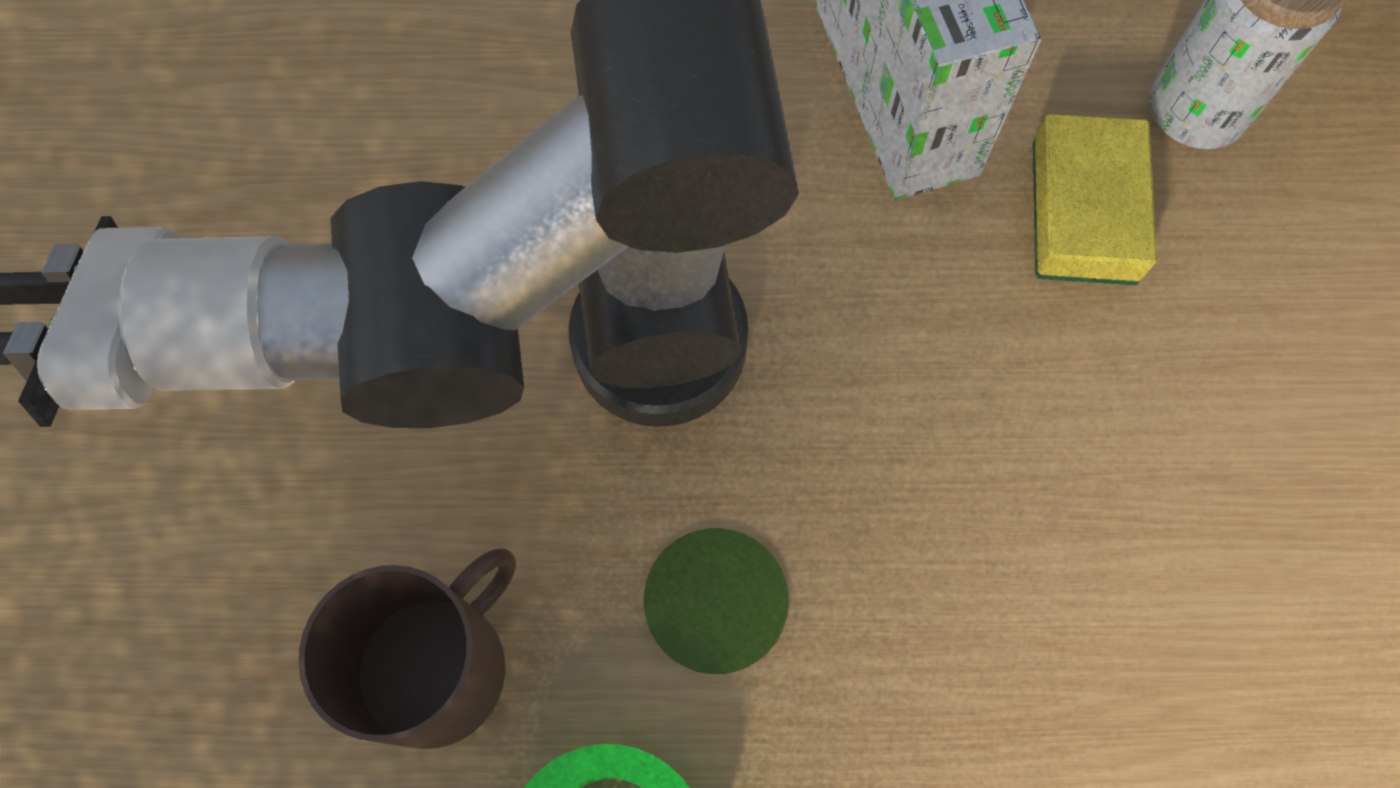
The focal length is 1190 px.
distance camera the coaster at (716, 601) 28.4 inches
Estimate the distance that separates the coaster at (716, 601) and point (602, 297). 7.9 inches
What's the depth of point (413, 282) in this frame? 21.3 inches
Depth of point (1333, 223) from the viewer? 31.7 inches
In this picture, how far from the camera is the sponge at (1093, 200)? 30.4 inches
